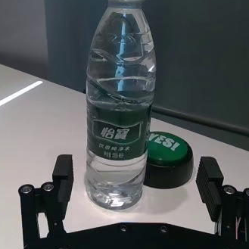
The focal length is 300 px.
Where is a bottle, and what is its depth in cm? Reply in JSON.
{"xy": [118, 117], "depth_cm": 26.4}
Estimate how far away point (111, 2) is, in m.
0.238
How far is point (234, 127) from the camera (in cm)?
74.4
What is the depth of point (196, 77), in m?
0.944
